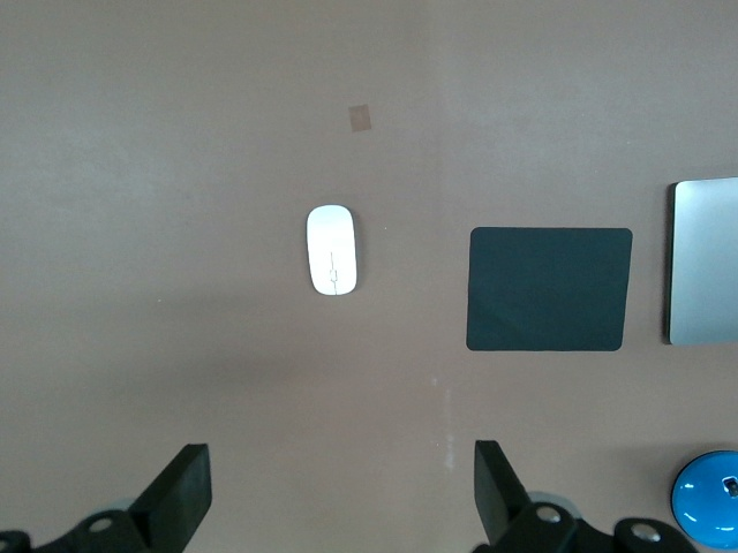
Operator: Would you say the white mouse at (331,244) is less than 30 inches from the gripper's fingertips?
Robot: Yep.
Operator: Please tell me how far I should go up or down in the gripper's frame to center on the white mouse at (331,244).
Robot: Up: 2.9 inches.
